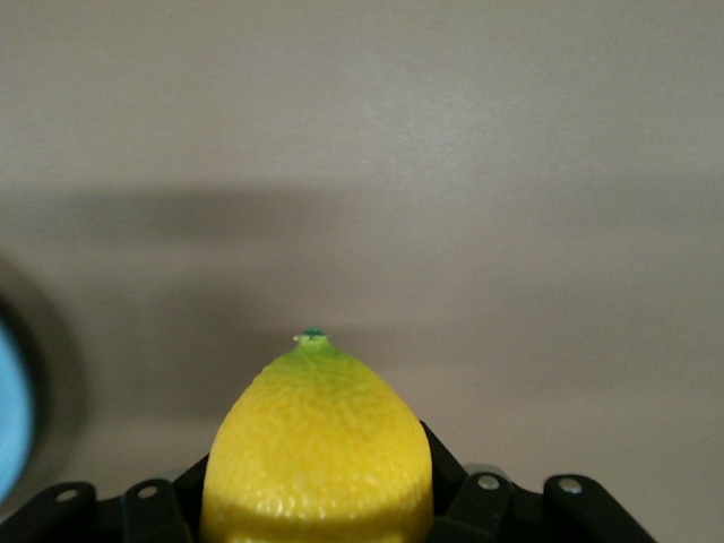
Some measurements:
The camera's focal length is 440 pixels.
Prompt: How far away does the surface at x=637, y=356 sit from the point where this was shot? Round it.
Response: 29 cm

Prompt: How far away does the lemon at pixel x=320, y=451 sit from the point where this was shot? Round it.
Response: 9 cm

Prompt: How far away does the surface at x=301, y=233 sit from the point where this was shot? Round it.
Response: 26 cm

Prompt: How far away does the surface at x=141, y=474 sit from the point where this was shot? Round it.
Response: 28 cm

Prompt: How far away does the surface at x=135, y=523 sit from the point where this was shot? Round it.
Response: 9 cm

